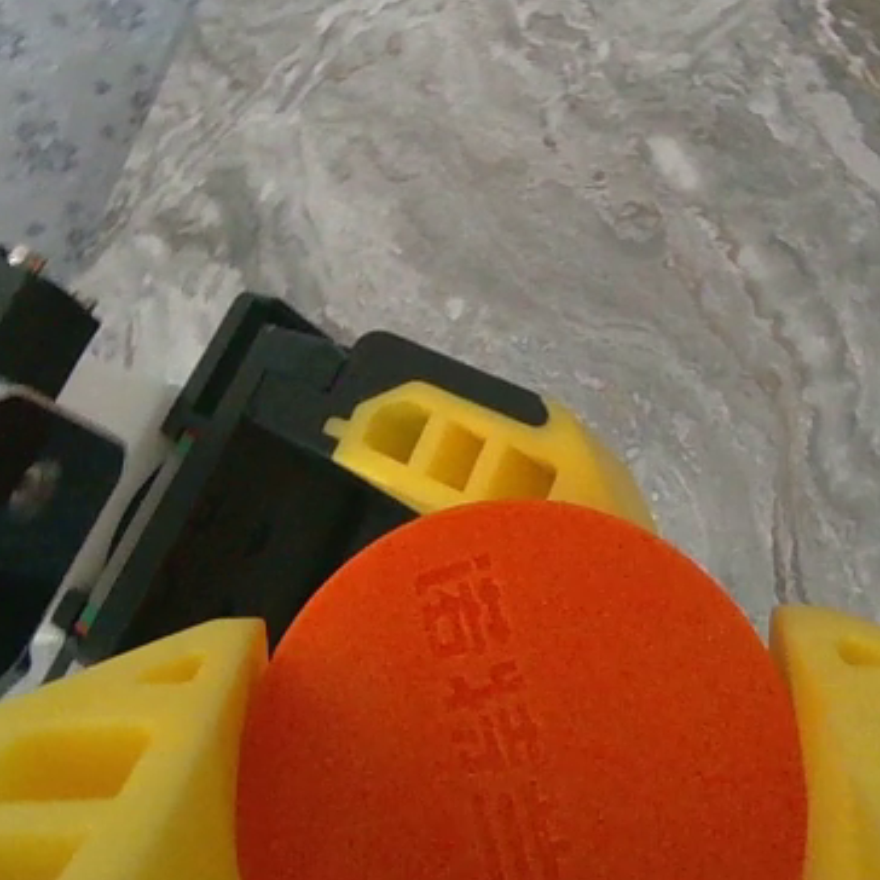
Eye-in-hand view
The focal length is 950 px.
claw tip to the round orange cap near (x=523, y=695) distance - 1.1 centimeters.
